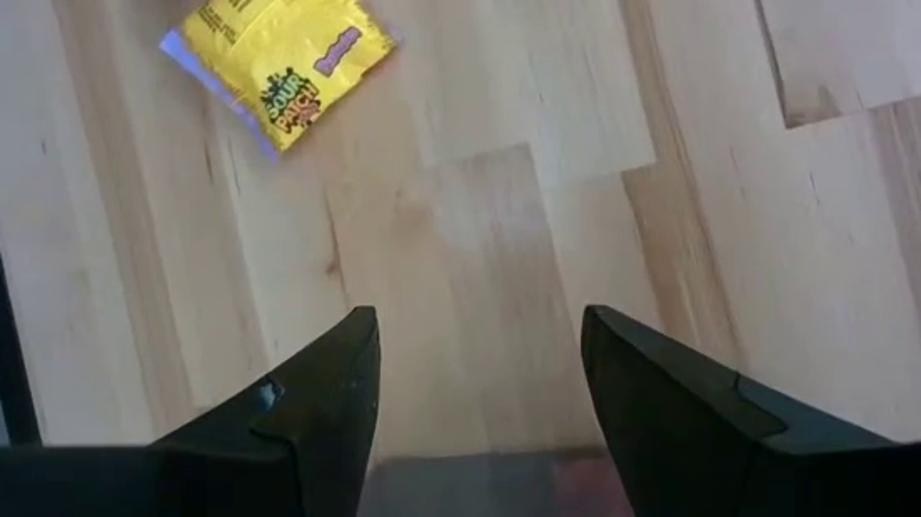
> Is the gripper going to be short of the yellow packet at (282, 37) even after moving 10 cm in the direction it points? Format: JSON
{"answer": true}
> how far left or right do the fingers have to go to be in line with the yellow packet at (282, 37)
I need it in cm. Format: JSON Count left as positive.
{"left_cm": 7.4}
